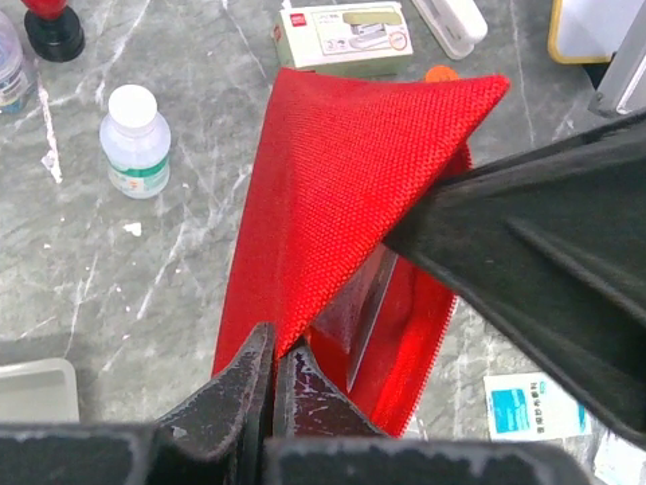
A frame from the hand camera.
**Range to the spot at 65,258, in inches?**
15.0 inches

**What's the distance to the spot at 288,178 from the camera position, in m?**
0.158 metres

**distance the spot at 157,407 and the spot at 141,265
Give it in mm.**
107 millimetres

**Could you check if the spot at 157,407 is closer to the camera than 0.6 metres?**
yes

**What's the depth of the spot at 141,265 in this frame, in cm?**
39.4 centimetres

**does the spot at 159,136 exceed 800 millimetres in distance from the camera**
no

